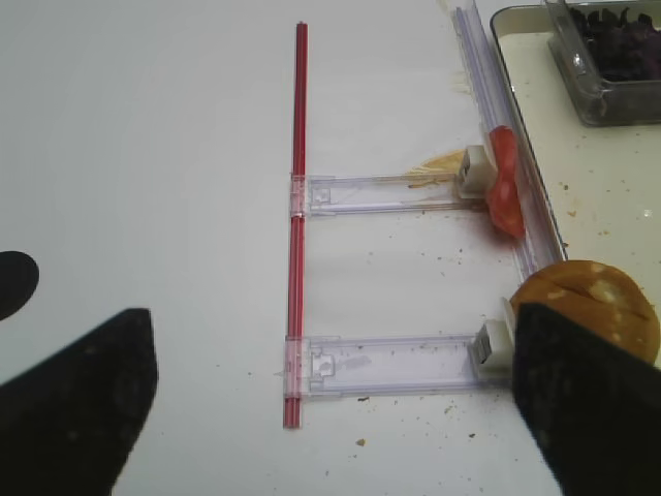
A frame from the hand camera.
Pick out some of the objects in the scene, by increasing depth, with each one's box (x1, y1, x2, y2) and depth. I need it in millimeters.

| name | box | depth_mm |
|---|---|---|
| brown bread bun | [510, 260, 661, 363] | 287 |
| red rod | [284, 23, 308, 429] | 378 |
| black round object | [0, 251, 39, 320] | 383 |
| beige tray | [492, 6, 661, 305] | 398 |
| clear plastic container | [545, 0, 661, 126] | 414 |

